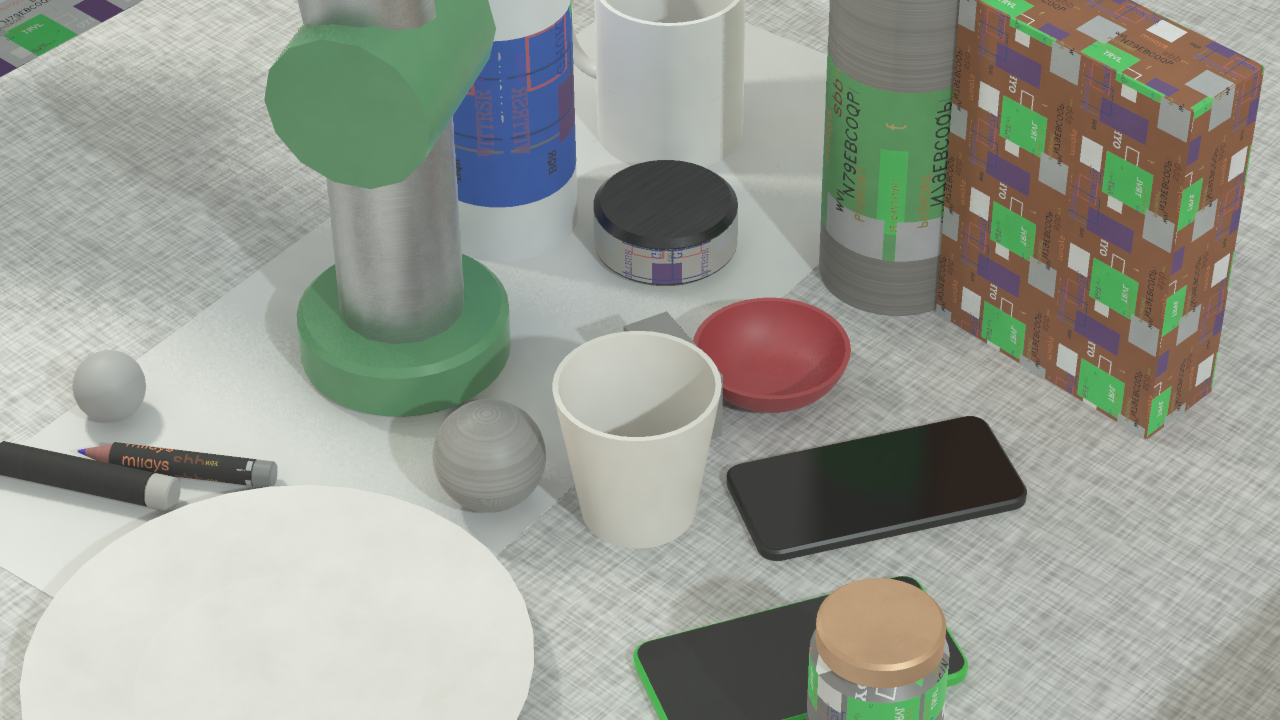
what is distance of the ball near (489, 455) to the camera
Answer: Around 1.42m.
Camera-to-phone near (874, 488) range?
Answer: That's 1.46m.
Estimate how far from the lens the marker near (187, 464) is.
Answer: Maybe 1.48m.
